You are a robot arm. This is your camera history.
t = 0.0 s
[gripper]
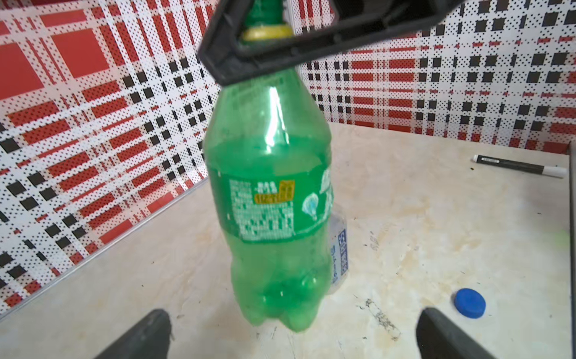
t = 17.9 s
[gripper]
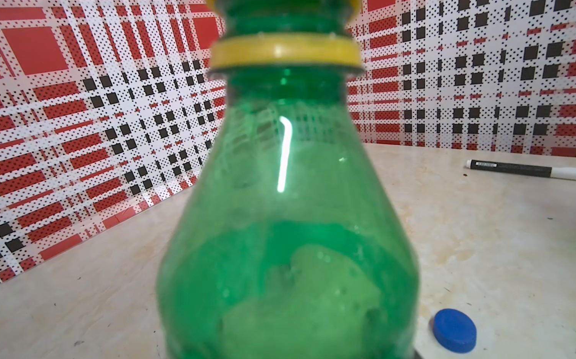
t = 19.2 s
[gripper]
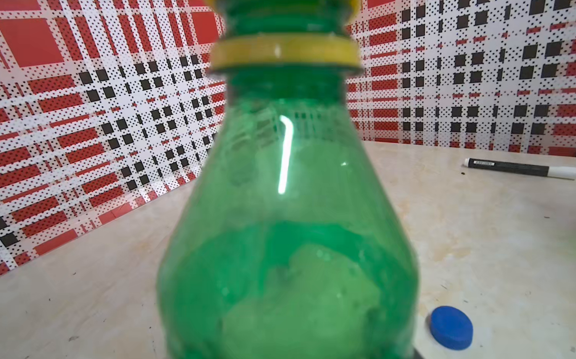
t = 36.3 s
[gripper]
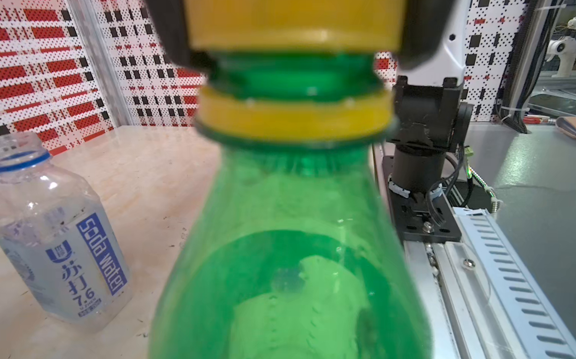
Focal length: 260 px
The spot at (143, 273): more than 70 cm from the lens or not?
no

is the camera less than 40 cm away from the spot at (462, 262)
yes

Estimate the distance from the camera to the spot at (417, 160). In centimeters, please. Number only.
30.9

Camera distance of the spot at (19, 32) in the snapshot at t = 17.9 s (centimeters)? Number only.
45.7

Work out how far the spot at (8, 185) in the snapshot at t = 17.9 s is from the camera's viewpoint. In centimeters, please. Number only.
48.5

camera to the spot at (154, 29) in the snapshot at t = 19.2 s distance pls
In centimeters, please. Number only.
60.6

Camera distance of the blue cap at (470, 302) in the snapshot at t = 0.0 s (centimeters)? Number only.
32.4

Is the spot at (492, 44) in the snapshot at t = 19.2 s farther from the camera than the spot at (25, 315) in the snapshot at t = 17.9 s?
yes

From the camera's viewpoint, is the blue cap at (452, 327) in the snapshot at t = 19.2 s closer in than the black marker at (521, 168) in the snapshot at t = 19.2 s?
yes

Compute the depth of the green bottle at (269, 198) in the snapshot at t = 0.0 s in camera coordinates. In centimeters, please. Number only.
10.7

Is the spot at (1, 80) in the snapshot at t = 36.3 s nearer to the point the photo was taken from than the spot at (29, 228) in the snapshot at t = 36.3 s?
no

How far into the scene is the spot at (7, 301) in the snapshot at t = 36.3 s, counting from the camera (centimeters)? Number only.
26.7

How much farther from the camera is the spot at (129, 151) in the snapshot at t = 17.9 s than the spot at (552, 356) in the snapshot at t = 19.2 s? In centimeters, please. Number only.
42.0

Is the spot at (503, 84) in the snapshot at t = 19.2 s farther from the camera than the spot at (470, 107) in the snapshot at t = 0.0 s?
no

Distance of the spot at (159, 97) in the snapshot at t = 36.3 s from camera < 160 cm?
yes

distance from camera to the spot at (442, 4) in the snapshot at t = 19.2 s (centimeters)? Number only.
52.0

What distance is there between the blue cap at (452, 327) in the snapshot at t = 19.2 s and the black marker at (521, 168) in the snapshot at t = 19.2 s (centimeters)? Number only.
34.7

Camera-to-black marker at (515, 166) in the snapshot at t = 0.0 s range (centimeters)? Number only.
51.3

